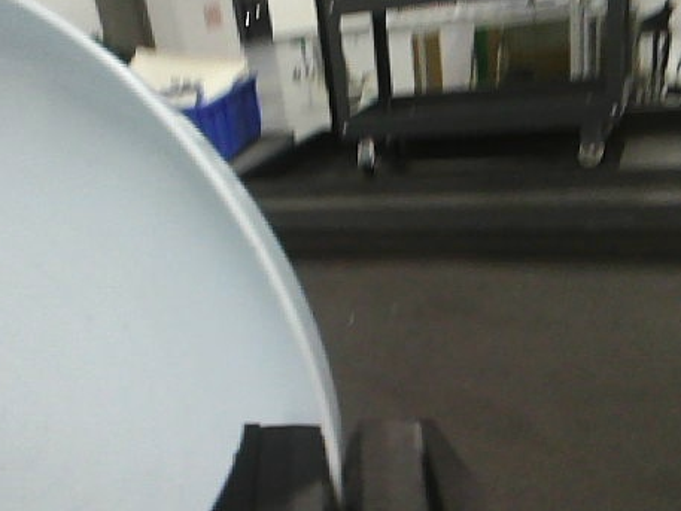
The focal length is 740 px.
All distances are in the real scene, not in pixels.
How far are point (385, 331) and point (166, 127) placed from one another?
30.41 inches

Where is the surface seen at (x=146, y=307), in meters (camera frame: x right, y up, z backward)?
(-0.040, -0.011, -0.151)

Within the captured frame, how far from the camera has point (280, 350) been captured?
0.454 ft

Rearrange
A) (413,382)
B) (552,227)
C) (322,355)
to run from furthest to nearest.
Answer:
(552,227) → (413,382) → (322,355)

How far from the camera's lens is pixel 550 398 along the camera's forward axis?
715 millimetres

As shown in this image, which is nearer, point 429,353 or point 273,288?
point 273,288

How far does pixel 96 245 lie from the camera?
152 millimetres

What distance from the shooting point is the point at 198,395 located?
15.0 cm

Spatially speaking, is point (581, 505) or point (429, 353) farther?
point (429, 353)

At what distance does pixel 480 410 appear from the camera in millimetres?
714

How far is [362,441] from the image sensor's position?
106 millimetres

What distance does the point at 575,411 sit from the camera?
0.690 m

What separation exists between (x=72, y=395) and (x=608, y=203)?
3.061 feet

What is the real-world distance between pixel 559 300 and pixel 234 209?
82.1 cm

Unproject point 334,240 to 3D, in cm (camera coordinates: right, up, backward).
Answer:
(-0.9, 2.3, -114.0)

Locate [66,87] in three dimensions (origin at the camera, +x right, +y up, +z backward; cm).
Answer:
(-5.3, 3.2, -14.3)

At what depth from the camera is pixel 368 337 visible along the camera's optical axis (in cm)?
88.2

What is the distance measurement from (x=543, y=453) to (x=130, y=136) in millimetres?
580

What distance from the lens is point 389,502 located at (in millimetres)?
94

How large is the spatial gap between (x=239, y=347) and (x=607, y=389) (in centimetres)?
64.5

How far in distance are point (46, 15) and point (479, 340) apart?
748mm

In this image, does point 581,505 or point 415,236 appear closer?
point 581,505

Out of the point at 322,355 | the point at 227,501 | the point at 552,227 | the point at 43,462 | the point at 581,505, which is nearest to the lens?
the point at 227,501
